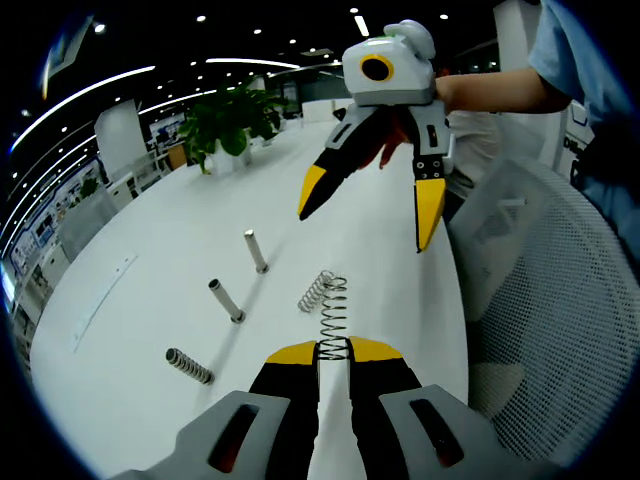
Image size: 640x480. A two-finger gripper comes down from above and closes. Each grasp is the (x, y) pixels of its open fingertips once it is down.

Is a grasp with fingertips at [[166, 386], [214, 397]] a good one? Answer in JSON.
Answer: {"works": false, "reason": "slips"}

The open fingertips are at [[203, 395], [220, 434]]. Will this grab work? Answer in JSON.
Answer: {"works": false, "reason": "misses"}

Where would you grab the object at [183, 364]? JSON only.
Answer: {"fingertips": [[185, 352], [197, 384]]}

